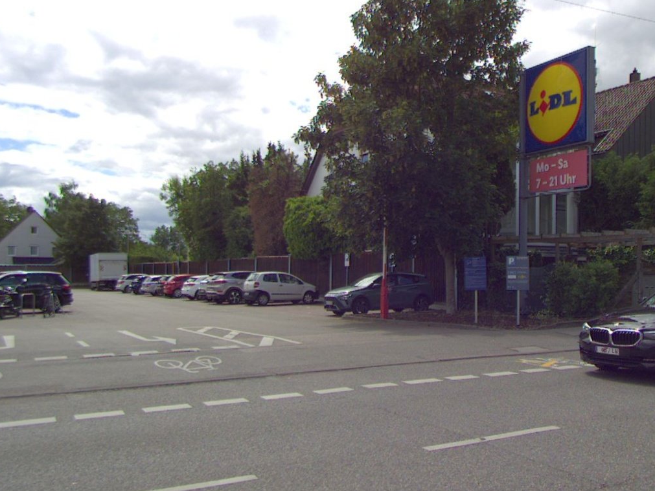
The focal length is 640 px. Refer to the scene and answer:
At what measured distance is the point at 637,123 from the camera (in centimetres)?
3150

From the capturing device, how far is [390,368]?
9627 mm

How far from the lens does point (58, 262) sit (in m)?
78.0

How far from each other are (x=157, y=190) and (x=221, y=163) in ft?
33.2

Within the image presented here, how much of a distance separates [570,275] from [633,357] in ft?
30.7

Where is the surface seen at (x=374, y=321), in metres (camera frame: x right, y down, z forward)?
(1.30, 2.01, 17.54)

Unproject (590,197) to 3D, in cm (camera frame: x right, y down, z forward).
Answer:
(1216, -215, 2863)

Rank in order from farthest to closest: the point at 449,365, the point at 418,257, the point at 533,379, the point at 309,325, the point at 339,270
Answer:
1. the point at 339,270
2. the point at 418,257
3. the point at 309,325
4. the point at 449,365
5. the point at 533,379

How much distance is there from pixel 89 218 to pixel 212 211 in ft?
115

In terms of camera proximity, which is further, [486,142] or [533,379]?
[486,142]

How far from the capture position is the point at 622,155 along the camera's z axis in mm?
28495

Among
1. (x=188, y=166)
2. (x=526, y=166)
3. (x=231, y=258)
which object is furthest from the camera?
(x=188, y=166)

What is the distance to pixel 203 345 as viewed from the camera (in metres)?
12.3

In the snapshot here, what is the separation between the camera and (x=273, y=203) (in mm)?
39357

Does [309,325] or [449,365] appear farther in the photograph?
[309,325]

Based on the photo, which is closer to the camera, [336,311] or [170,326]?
[170,326]

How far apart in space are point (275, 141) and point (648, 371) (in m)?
36.7

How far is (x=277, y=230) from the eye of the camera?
4005 cm

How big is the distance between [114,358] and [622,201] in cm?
2276

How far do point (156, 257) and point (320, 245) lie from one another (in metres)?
44.8

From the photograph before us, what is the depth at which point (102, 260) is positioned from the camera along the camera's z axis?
62.0 m

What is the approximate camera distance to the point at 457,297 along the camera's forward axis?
2360 cm

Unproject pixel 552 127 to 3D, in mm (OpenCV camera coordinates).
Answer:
(6328, -3200, 17507)
